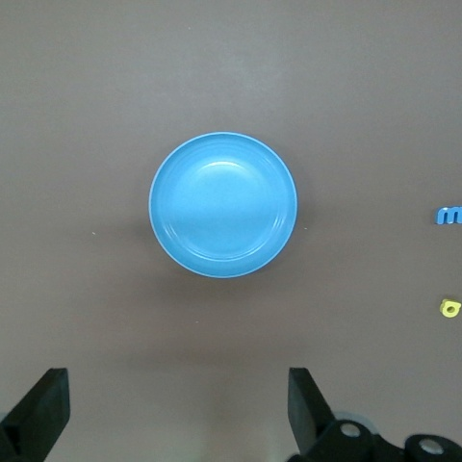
how much do we translate the arm in the plane at right angles to the fingers to target the blue plate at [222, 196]
(Unit: centimeters) Digits only. Use signs: + is left and up. -> [-4, 8]
How far does the TCP still need to travel forward to reach the level of the blue plate in centimeters? Digits only. -> 36
